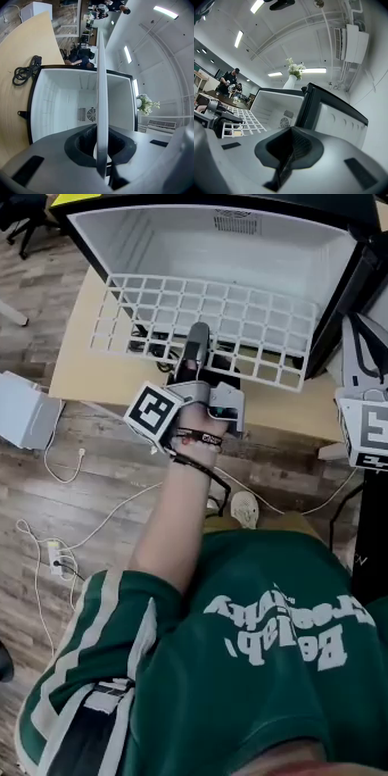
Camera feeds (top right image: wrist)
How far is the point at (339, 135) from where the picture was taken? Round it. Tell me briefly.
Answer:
That's 11 centimetres.
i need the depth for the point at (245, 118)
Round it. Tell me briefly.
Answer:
It's 21 centimetres away.
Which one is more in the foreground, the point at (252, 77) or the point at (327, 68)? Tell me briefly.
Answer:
That would be the point at (327, 68).
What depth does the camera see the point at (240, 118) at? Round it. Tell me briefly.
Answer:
Roughly 18 centimetres from the viewpoint.
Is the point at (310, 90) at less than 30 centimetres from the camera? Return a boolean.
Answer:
true
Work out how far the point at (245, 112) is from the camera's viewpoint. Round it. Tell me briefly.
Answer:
Close to 27 centimetres.
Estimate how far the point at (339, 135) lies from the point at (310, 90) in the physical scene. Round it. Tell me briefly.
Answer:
The distance is about 16 centimetres.
